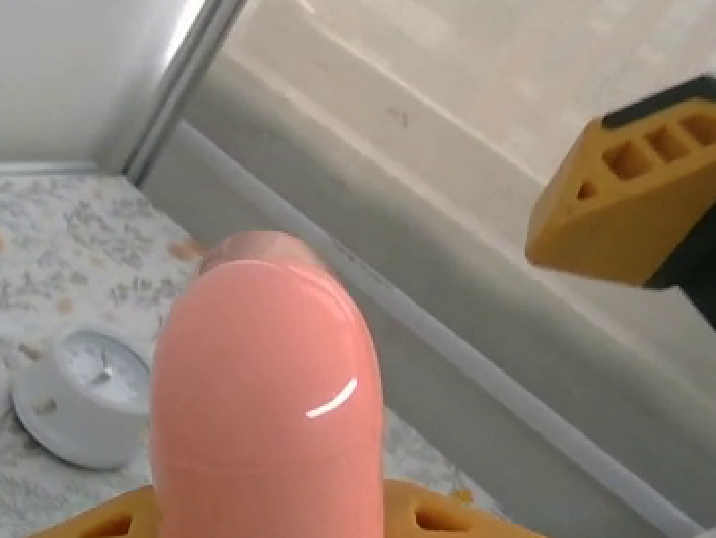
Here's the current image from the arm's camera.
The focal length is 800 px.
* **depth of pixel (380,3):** 84.9 centimetres
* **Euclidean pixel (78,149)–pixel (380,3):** 36.9 centimetres
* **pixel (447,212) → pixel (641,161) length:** 65.4 centimetres
